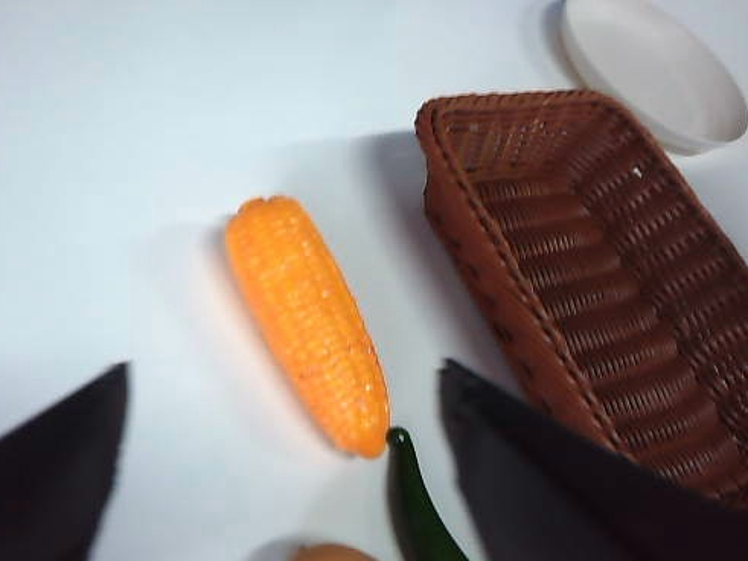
Quick sanity check: is the corn located at (305, 320) closer than 40 cm to the end effector tips? (yes/no)
=> Yes
